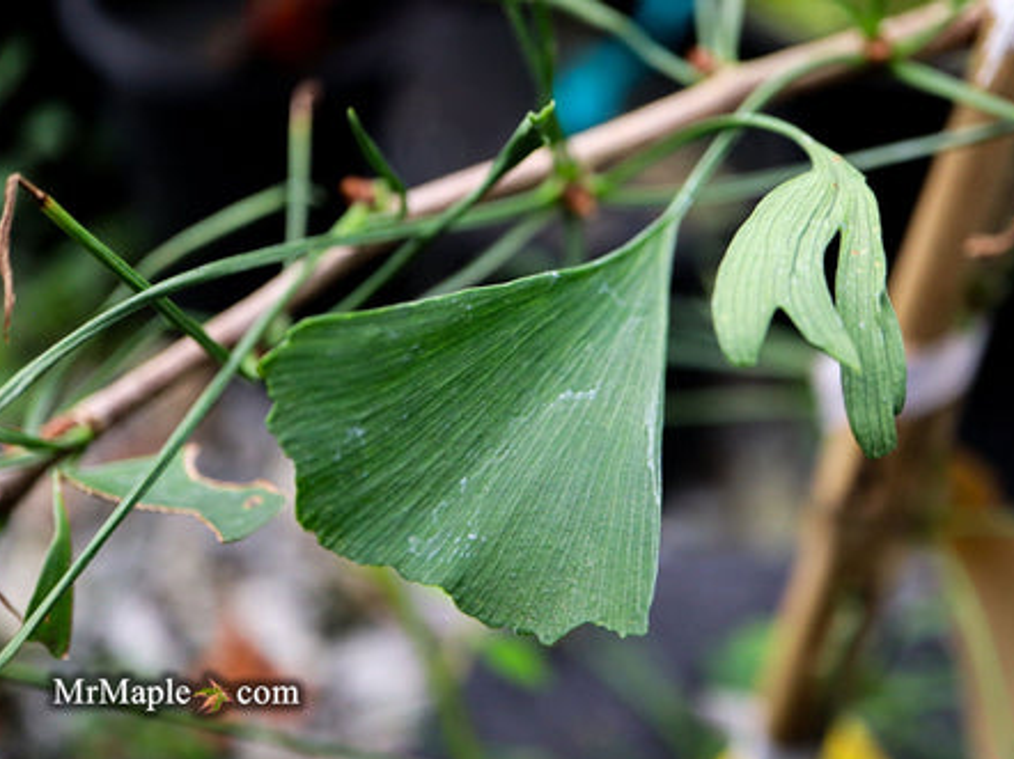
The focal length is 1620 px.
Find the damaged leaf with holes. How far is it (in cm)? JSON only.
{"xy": [186, 494], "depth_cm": 23.3}
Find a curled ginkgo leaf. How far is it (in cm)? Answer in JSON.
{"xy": [806, 296], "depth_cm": 19.3}
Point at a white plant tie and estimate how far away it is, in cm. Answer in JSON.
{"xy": [923, 377], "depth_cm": 32.8}
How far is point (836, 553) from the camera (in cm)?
35.9
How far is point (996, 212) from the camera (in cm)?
30.0
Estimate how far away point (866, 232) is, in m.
0.199
